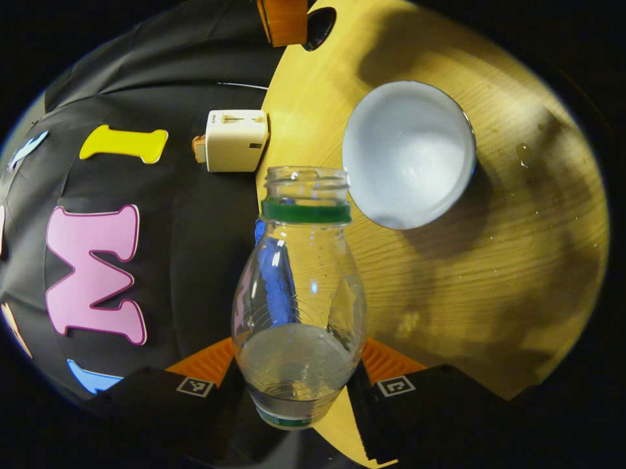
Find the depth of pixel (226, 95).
Depth: 61.9 centimeters.
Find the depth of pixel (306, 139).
Depth: 29.3 centimeters.
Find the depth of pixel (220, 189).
Depth: 52.3 centimeters.
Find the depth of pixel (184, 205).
Depth: 44.8 centimeters.
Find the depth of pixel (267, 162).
Depth: 49.9 centimeters.
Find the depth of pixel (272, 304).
Depth: 7.2 centimeters.
